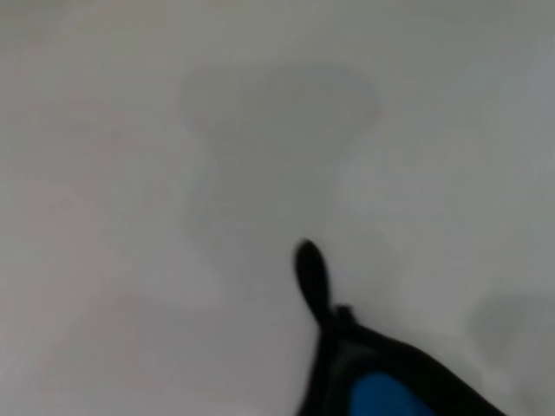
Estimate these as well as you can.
- nearer the camera? pixel x=373, y=297 or pixel x=117, y=79
Reply in plain English.
- Between pixel x=373, y=297 and pixel x=117, y=79, the one more in the foreground is pixel x=373, y=297.
- nearer the camera? pixel x=166, y=358 or pixel x=121, y=102
Reply in plain English.
- Between pixel x=166, y=358 and pixel x=121, y=102, the one more in the foreground is pixel x=166, y=358.
- If you measured straight from pixel x=373, y=297 to pixel x=105, y=195 with a ruler, what would you get (centimeters)? Reply in plain English.
- Between pixel x=373, y=297 and pixel x=105, y=195, the distance is 14.0 cm.
- How far away does pixel x=124, y=248 sit from the point where this was shot (centimeters)? Reply in plain English.
- By my estimate, pixel x=124, y=248 is 25.2 cm from the camera.
- Checking: how far is pixel x=105, y=195 from my camera right now (centimeters)? Reply in plain English.
- The camera is separated from pixel x=105, y=195 by 26.3 cm.
